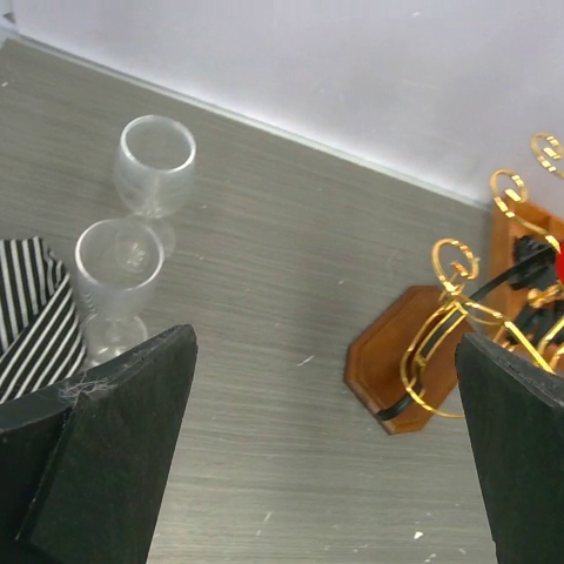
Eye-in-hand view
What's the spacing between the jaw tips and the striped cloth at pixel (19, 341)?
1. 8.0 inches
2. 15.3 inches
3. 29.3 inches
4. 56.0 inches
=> 2. 15.3 inches
